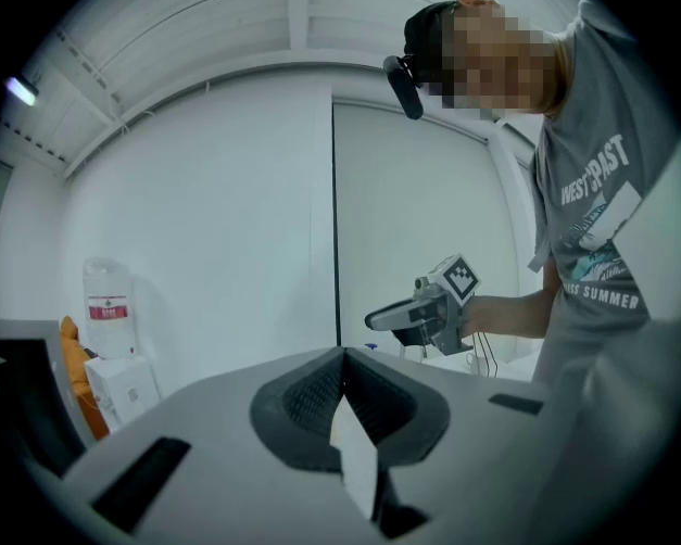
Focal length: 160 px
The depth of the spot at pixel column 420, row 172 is 36.2 inches.
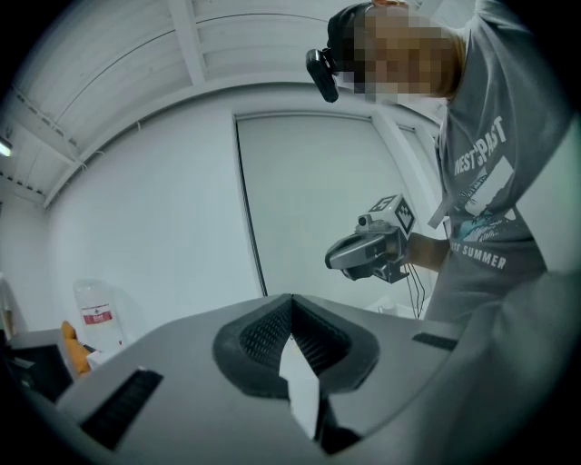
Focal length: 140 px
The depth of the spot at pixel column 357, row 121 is 48.9 inches.
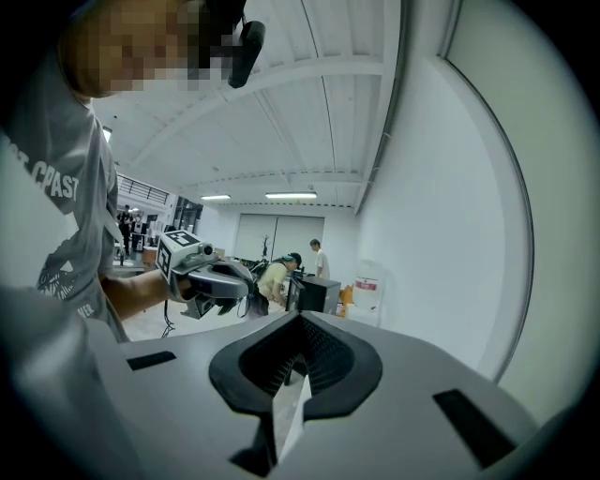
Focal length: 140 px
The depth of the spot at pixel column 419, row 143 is 25.7 inches.
